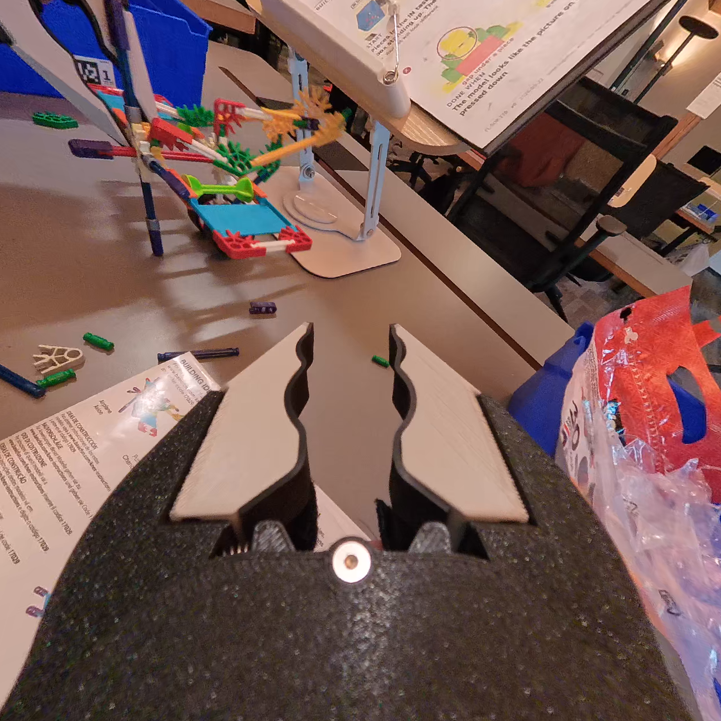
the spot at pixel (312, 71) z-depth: 3.040 m
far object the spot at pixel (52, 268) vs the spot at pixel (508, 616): the spot at pixel (52, 268)
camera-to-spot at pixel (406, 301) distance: 0.384 m
